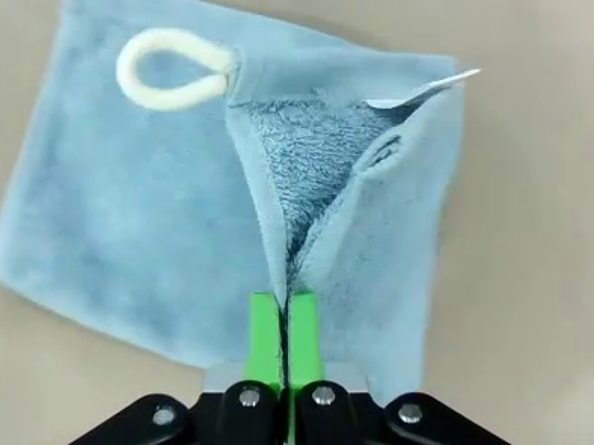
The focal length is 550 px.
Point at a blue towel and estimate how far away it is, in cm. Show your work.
Pixel: (145, 220)
Edge pixels: (195, 364), (273, 20)
Size in pixels = √((273 - 195)² + (364 - 20)²) = 353 px
Physical size ≈ 18.0 cm
Distance = focal length × physical size / size in pixels = 550 × 18.0 / 353 = 28.0 cm
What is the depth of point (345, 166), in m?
0.17
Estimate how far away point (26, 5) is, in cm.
27.7
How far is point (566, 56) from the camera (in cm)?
26.4
